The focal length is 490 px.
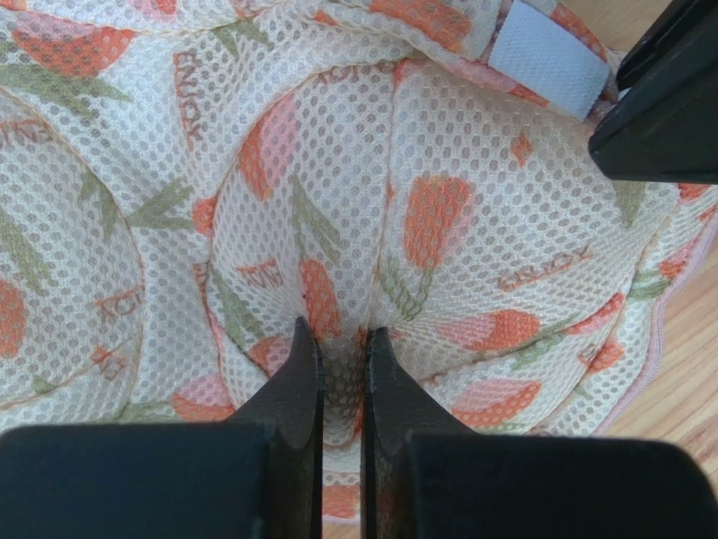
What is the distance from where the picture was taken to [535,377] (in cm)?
15.0

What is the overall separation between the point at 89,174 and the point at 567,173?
0.12m

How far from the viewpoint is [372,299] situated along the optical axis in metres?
0.13

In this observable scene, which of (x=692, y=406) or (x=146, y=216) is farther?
(x=692, y=406)

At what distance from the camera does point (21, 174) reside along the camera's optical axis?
11.8cm

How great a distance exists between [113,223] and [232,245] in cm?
3.2

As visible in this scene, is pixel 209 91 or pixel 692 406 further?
pixel 692 406

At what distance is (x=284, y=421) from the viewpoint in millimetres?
75

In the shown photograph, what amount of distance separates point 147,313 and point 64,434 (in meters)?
0.11

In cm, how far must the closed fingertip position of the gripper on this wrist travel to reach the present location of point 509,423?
5.8

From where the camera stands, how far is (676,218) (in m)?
0.14

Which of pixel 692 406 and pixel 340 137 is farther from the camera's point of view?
pixel 692 406

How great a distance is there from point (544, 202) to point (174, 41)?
0.342ft

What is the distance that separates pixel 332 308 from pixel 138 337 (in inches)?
2.23

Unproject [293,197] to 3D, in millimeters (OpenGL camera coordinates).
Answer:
(-17, 18, -123)

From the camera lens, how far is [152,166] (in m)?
0.13

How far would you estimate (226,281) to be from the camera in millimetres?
140

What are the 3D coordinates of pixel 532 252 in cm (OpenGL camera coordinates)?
(4.6, 0.4, -13.0)

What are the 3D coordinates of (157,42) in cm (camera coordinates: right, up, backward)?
(-5.3, 5.9, -12.5)

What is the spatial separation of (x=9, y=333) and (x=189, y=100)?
0.244 feet

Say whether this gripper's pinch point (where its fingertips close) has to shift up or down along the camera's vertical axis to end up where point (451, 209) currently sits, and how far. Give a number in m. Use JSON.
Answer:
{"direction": "up", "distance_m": 0.036}

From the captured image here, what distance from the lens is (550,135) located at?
12.1 cm

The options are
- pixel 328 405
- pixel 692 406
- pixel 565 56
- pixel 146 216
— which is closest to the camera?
pixel 328 405

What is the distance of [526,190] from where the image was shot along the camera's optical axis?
0.405ft

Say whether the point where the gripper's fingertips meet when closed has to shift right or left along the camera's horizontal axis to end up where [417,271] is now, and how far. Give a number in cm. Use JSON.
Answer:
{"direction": "right", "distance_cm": 1.9}

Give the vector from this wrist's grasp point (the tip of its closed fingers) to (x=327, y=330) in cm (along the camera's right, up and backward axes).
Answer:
(-0.5, 0.4, 2.0)

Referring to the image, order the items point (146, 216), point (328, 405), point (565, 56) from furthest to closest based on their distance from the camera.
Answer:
point (146, 216) > point (565, 56) > point (328, 405)
